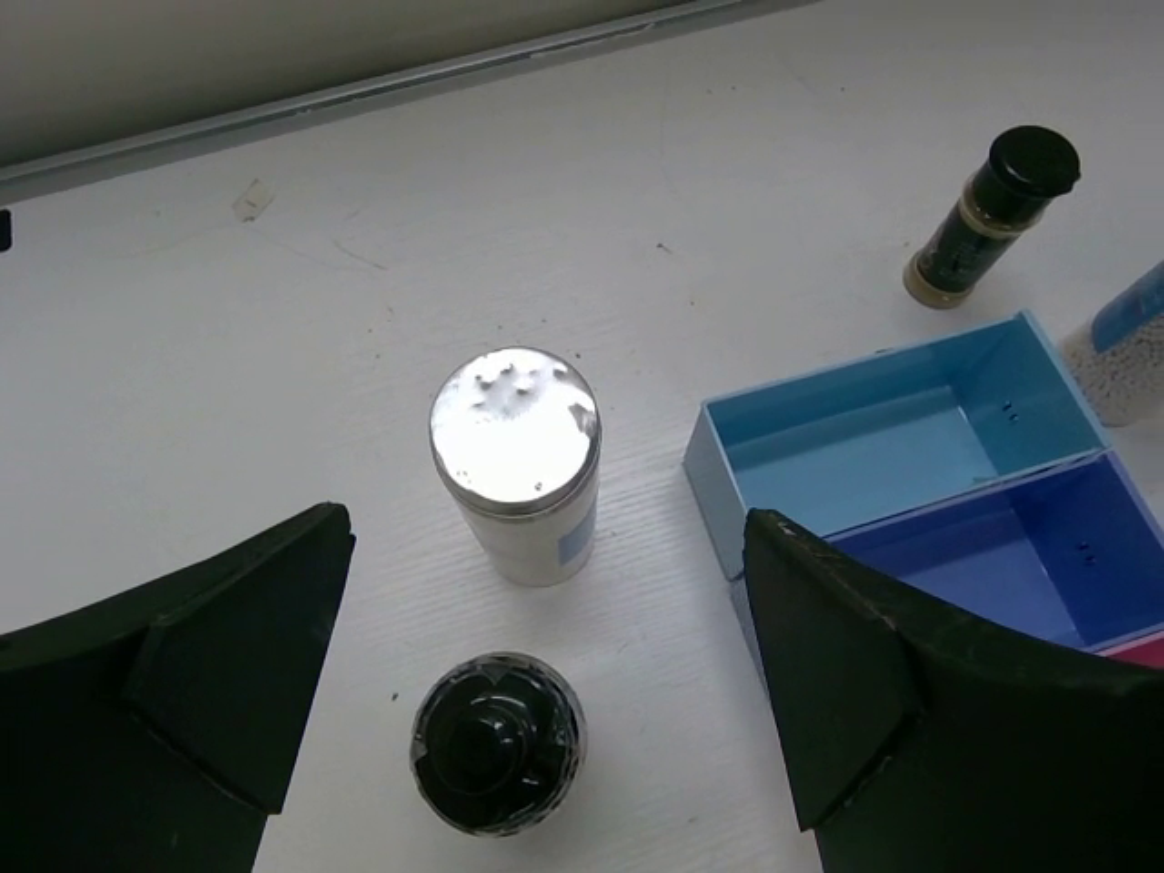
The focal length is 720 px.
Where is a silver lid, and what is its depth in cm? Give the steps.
Position in the image: (515, 428)
Edge pixels: (432, 452), (597, 411)
Apparent size = √((597 - 432)² + (452 - 411)²) = 170 px
True size ≈ 5.6 cm
Distance = focal length · true size / apparent size = 720 · 5.6 / 170 = 23.7 cm
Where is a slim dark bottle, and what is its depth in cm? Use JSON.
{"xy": [1028, 171], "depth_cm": 33.1}
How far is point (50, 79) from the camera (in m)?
0.46
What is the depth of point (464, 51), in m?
0.53
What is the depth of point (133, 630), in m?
0.08
